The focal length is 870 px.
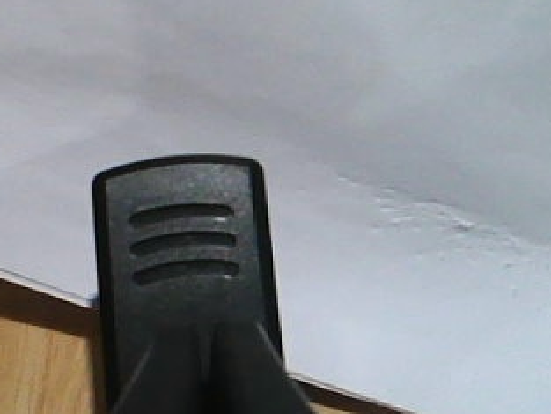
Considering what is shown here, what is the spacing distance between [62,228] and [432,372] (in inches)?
4.01

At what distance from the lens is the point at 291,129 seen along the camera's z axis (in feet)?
0.836

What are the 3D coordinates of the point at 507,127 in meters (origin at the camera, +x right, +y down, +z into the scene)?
(0.067, -0.023, 0.260)

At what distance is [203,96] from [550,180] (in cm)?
10.1

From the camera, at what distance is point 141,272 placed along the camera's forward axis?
14.2cm

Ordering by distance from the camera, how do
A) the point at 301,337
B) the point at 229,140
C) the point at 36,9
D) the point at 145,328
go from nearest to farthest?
1. the point at 145,328
2. the point at 301,337
3. the point at 229,140
4. the point at 36,9

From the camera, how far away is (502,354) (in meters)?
0.224

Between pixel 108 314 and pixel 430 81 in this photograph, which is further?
pixel 430 81

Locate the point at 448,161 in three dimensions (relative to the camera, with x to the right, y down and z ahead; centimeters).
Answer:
(4.9, -1.3, 25.3)

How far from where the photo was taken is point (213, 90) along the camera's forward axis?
10.26 inches

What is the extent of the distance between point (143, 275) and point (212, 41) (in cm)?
14.4

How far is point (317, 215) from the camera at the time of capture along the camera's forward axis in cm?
24.1

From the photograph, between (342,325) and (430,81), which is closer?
(342,325)

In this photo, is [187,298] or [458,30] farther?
[458,30]

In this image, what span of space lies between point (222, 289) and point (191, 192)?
0.055 ft

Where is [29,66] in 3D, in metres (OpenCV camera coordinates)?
(-0.076, -0.043, 0.263)

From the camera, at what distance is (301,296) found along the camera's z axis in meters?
0.226

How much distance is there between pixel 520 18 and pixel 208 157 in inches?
6.63

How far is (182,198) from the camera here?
14.4cm

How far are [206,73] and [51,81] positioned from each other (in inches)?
1.86

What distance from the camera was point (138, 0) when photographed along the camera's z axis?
0.278 meters

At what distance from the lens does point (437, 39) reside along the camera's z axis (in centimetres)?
27.6

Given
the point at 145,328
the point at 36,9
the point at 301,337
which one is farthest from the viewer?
the point at 36,9
